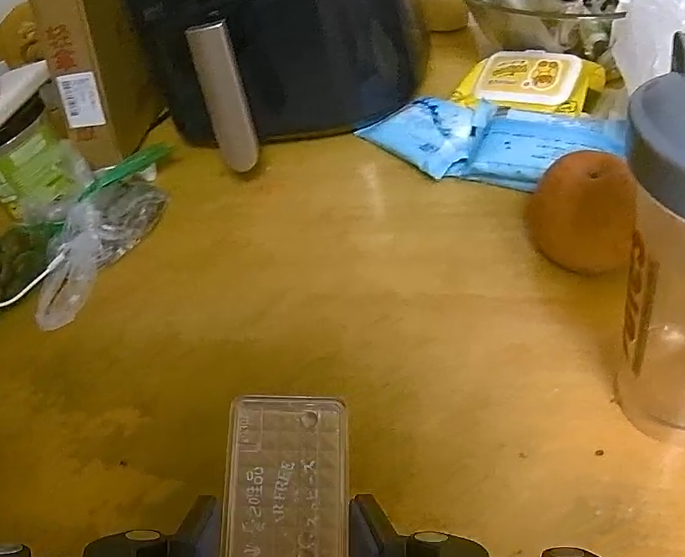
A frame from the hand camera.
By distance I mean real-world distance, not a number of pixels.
The estimated distance from point [677, 344] to point [83, 62] is 21 inches.
The depth of point [545, 345] is 14 inches.
Point [294, 79] is at a depth of 21 inches.
Relative to the camera, point [95, 416] sits at a depth of 15 inches.
The straight-line distance between point [95, 416] and point [545, 345] is 12 inches.
Of point [369, 171] and point [296, 359], the shallower in depth is point [296, 359].
Checking point [677, 344] against point [83, 62], the one with less depth is point [677, 344].
